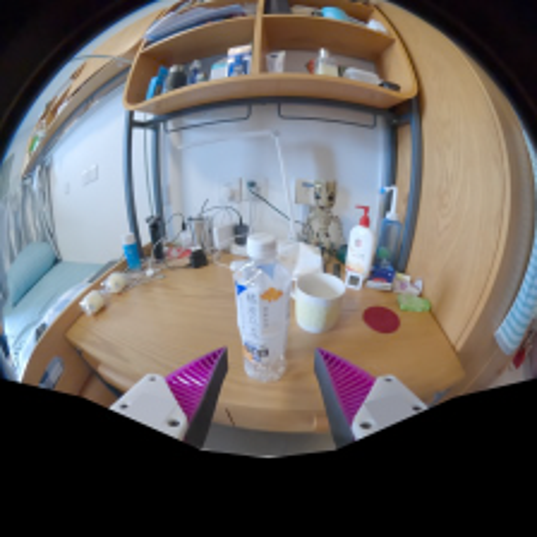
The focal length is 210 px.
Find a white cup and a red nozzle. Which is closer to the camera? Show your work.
White cup: pixel (308, 315), depth ≈ 34.7 cm
Red nozzle: pixel (365, 221), depth ≈ 47.1 cm
Compare the depths: 34.7 < 47.1
Closer: white cup
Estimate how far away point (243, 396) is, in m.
0.249
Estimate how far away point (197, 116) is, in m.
0.572
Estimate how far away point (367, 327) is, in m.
0.366
